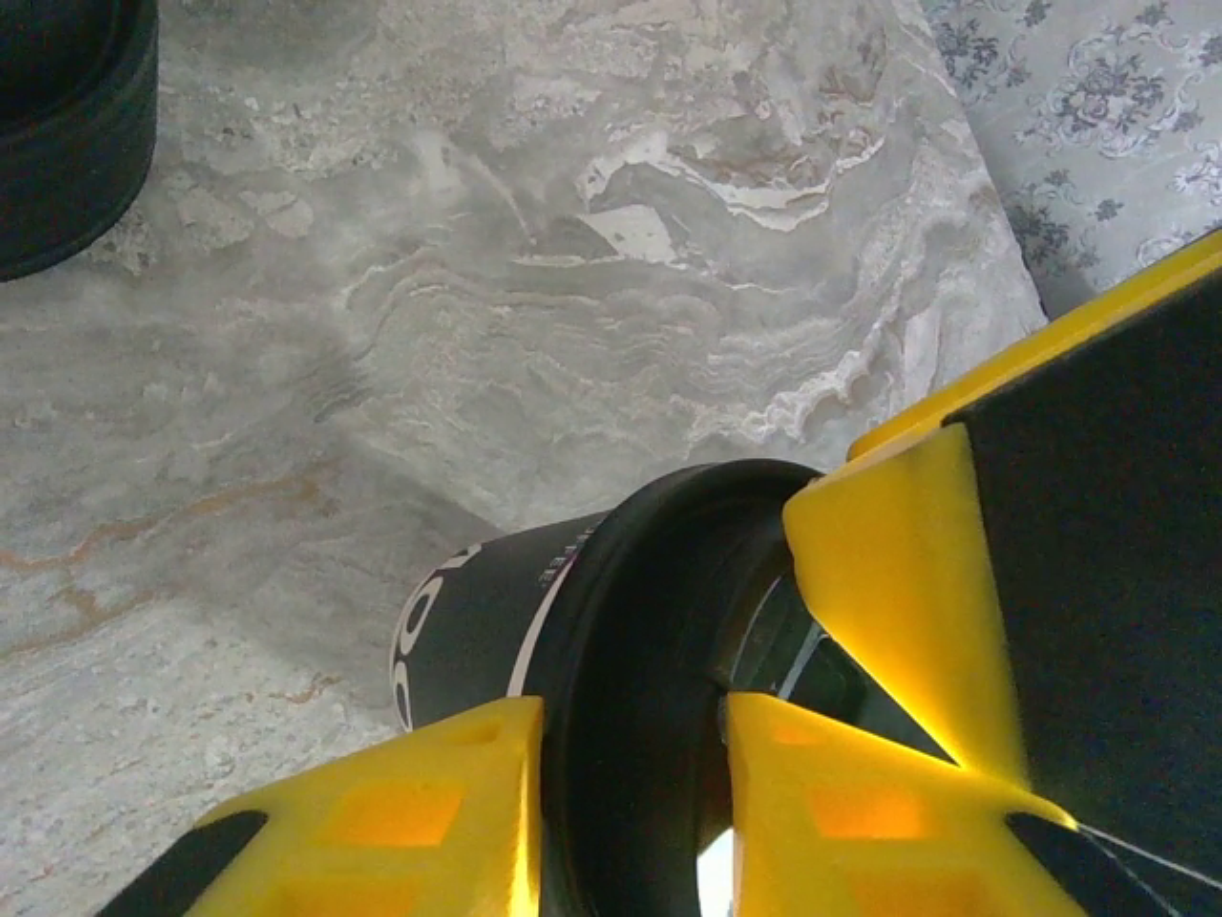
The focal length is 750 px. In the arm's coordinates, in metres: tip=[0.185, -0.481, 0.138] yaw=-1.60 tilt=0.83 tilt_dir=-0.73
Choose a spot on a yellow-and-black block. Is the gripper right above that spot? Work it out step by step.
Yellow-and-black block: at (1032, 497)
Spot straight below the gripper: (630, 741)
Gap right in the picture ≈ 0.007 m
Gap up in the picture ≈ 0.027 m
Picture right, in the arm's axes = (cos(yaw), sin(yaw)) = (cos(-1.60), sin(-1.60)) = (-0.029, -1.000)
Picture up, in the arm's axes = (-sin(yaw), cos(yaw)) = (1.000, -0.029)
Move = gap right · picture right + gap up · picture up = 0.007 · (-0.029, -1.000) + 0.027 · (1.000, -0.029) = (0.027, -0.008) m
Target = tip + move = (0.185, -0.481) + (0.027, -0.008) = (0.212, -0.489) m
Distance to move = √(0.027² + (-0.008)²) = 0.028 m
Lined up (within 0.02 m)? 0.028 ≥ 0.02, so no
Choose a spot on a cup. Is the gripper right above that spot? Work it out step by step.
Cup: at (468, 631)
Spot straight below the gripper: (630, 741)
Gap right in the picture ≈ 0.003 m
Gap up in the picture ≈ 0.010 m
Picture right, in the arm's axes = (cos(yaw), sin(yaw)) = (cos(-1.60), sin(-1.60)) = (-0.029, -1.000)
Picture up, in the arm's axes = (-sin(yaw), cos(yaw)) = (1.000, -0.029)
Move = gap right · picture right + gap up · picture up = 0.003 · (-0.029, -1.000) + 0.010 · (1.000, -0.029) = (0.010, -0.003) m
Target = tip + move = (0.185, -0.481) + (0.010, -0.003) = (0.195, -0.484) m
Distance to move = √(0.010² + (-0.003)²) = 0.010 m
Lined up (within 0.02 m)? 0.010 < 0.02, so yes
